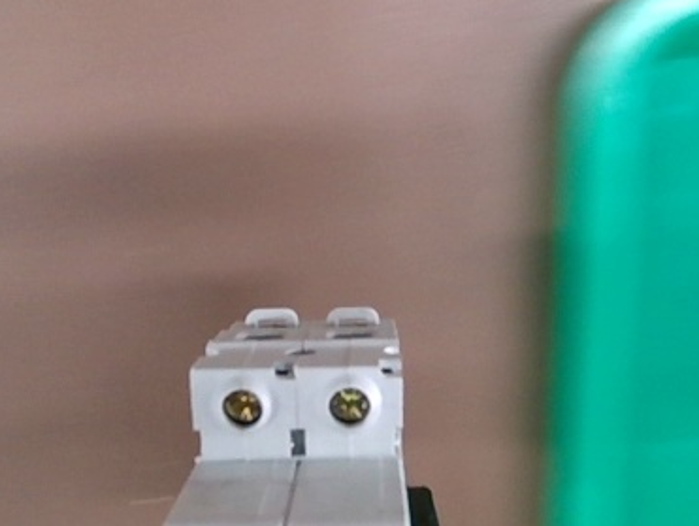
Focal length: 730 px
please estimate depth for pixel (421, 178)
9.6 inches.
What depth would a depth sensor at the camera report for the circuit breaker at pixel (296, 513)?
4.4 inches.
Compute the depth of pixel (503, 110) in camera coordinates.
9.3 inches.
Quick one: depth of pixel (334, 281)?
10.0 inches.
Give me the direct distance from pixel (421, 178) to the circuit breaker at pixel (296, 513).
6.0 inches.
